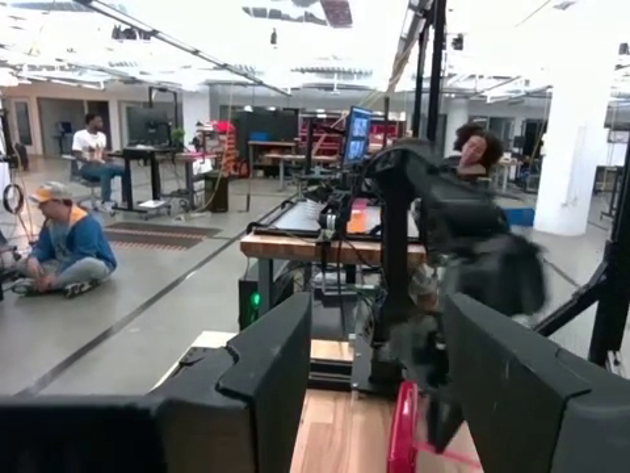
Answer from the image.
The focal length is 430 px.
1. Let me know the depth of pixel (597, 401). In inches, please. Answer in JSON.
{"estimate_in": 2.1}
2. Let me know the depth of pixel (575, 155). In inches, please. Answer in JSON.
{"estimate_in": 183.6}
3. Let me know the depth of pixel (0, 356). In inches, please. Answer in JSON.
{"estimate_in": 102.6}
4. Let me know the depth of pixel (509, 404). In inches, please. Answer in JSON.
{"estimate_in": 2.8}
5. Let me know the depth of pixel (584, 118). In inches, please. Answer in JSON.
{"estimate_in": 180.5}
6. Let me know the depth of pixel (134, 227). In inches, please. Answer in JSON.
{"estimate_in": 216.8}
